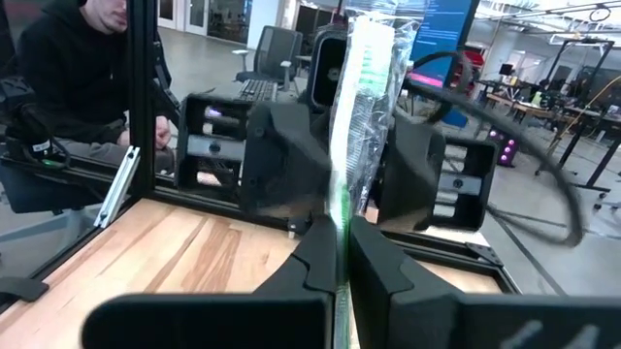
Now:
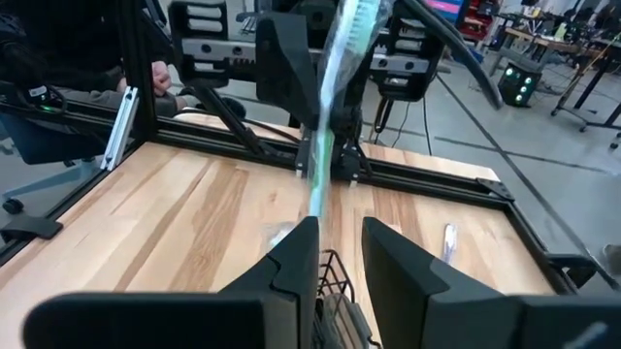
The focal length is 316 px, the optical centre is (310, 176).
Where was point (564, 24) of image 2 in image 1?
[539, 93]
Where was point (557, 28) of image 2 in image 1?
[533, 96]
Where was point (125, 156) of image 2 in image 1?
[120, 213]
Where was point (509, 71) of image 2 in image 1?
[493, 133]
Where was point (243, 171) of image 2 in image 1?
[236, 230]
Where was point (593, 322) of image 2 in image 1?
on the gripper
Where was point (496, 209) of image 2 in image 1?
[486, 275]
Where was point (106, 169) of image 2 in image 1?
[99, 226]
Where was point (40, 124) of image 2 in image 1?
[36, 175]
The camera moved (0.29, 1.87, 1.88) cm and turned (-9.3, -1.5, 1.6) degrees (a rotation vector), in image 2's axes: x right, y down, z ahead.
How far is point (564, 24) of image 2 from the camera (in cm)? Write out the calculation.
Same point in image 1: (539, 93)
Lens distortion: small
With the camera's turn undone = (539, 93) rotated by (9.3, 1.5, -1.6) degrees = (563, 26)
Parallax in y = 26 − 24 = 2 px, too small to triangulate
Estimated depth ≈ 449.8 cm
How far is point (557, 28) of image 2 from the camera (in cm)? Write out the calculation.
Same point in image 1: (533, 96)
Lens distortion: small
With the camera's turn undone = (533, 96) rotated by (9.3, 1.5, -1.6) degrees = (556, 29)
Parallax in x = 556 − 557 = -1 px, too small to triangulate
Estimated depth ≈ 456.7 cm
